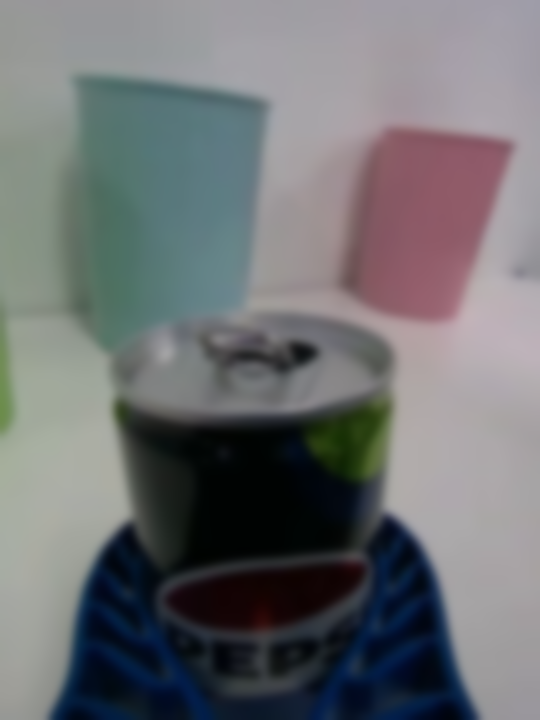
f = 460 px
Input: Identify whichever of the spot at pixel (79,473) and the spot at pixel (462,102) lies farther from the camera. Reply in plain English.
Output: The more distant is the spot at pixel (462,102).
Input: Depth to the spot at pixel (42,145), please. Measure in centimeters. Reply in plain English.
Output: It's 43.0 centimetres away.
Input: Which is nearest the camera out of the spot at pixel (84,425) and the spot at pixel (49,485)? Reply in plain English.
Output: the spot at pixel (49,485)
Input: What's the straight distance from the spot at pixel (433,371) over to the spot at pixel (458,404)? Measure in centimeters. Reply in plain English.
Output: It's about 6.5 centimetres.
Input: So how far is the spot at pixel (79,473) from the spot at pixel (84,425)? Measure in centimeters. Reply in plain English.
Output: My estimate is 5.3 centimetres.
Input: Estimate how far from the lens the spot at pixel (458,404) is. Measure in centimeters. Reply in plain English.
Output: Maybe 41.2 centimetres.
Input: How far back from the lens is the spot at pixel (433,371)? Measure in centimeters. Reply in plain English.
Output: Approximately 47.0 centimetres.
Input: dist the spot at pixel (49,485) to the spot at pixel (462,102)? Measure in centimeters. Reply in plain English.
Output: approx 73.4 centimetres
